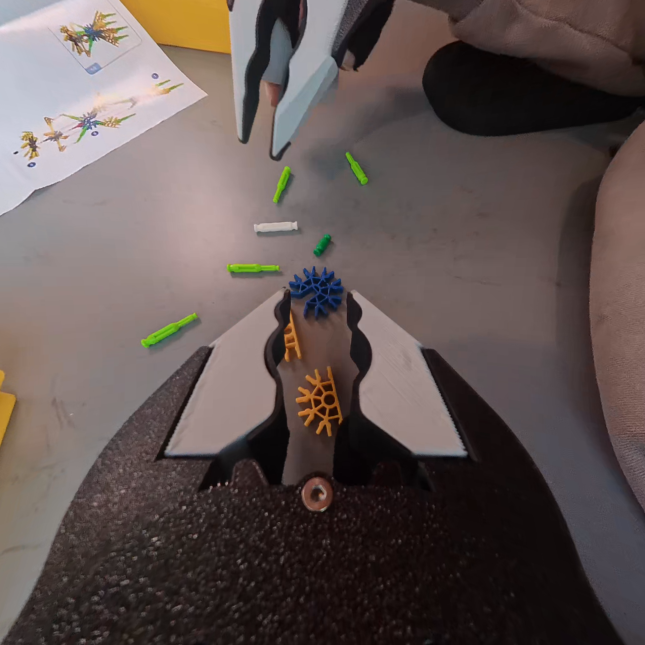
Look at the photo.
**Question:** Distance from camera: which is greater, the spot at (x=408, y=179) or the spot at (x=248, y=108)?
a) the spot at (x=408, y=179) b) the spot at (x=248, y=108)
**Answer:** a) the spot at (x=408, y=179)

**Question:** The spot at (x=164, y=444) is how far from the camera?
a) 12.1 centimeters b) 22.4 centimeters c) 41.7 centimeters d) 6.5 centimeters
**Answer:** d) 6.5 centimeters

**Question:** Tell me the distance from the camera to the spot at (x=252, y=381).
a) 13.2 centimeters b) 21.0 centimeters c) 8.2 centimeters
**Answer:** c) 8.2 centimeters

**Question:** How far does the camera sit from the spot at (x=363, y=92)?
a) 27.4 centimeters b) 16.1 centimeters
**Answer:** a) 27.4 centimeters

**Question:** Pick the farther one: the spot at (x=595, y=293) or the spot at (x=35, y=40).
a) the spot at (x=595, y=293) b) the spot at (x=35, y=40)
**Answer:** b) the spot at (x=35, y=40)

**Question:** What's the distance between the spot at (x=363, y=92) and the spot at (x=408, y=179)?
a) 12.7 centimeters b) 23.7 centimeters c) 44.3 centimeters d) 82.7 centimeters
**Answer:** a) 12.7 centimeters

